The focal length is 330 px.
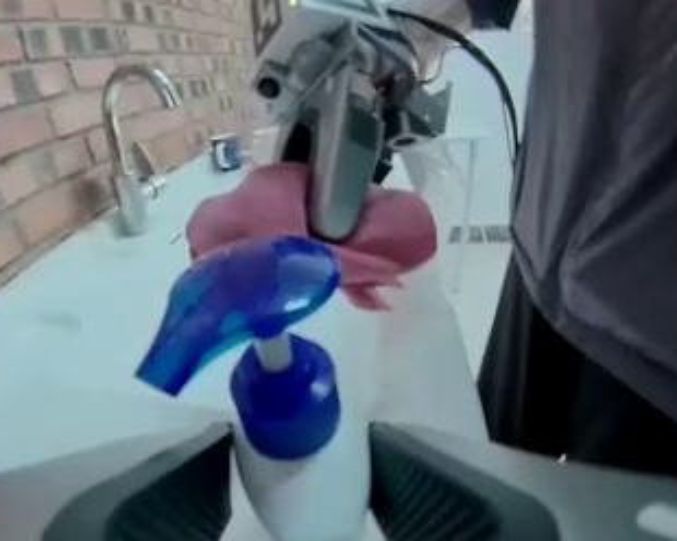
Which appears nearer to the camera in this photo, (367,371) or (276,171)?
(276,171)

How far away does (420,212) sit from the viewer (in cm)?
19.3

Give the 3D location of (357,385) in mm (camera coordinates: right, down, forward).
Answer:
(15, 86, 240)

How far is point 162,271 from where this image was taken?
412 mm

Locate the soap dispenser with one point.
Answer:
[295,476]

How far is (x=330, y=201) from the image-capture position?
0.169m

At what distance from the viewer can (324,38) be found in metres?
0.182

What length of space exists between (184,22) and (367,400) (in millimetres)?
941

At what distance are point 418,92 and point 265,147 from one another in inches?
24.25

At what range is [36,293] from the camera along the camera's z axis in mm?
310

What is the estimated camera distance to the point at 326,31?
0.177m

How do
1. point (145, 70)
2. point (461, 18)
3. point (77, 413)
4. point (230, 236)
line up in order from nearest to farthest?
point (230, 236)
point (77, 413)
point (461, 18)
point (145, 70)

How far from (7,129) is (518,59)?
175.9 cm

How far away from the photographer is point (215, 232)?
148mm

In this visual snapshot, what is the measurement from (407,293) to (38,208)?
0.490m

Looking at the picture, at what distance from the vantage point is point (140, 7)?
0.496 metres

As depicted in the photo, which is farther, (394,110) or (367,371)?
(367,371)

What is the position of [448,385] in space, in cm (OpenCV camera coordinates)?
(8.3, 8.4, 23.5)
